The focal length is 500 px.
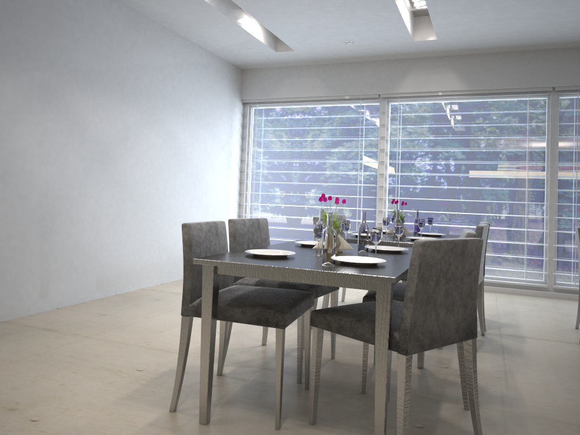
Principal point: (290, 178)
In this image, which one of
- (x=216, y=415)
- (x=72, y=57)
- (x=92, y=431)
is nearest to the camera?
(x=92, y=431)

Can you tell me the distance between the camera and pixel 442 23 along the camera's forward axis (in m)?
4.48

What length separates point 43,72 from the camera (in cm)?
356

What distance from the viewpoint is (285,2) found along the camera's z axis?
13.6 feet

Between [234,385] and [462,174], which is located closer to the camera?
[234,385]

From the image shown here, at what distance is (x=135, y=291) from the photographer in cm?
447

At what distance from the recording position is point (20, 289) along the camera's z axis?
3.42 meters

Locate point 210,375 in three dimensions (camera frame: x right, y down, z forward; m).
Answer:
(-0.31, 0.76, 1.94)

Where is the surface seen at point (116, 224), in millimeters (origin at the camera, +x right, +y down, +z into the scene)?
(-1483, 394, 4293)

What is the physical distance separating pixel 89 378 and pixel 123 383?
0.18 meters

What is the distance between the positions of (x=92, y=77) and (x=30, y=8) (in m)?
0.69

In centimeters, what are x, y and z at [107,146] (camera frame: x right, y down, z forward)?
(-152, -26, 416)

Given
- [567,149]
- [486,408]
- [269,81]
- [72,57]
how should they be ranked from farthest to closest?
[269,81], [567,149], [72,57], [486,408]

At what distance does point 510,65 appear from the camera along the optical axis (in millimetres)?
5210

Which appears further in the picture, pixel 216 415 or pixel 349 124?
pixel 349 124

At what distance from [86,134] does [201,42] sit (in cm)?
187

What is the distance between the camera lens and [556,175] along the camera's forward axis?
16.8ft

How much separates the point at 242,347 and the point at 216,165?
317 centimetres

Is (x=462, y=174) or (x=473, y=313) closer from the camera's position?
(x=473, y=313)

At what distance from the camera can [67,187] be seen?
3.78 m

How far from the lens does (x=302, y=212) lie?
6.16 meters

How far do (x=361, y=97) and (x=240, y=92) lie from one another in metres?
1.55

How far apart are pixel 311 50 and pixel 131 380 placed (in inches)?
158
